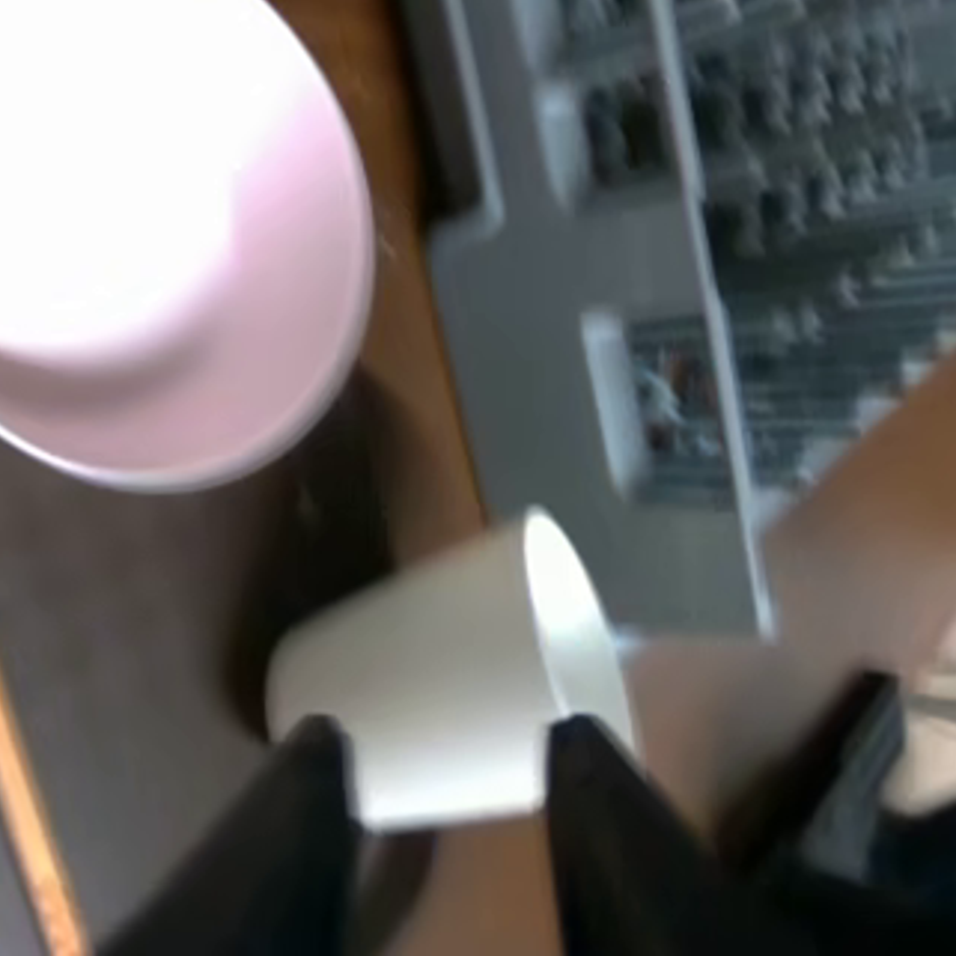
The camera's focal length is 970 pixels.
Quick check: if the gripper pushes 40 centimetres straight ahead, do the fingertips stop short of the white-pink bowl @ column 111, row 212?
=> No.
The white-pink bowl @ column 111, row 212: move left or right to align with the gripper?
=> Right.
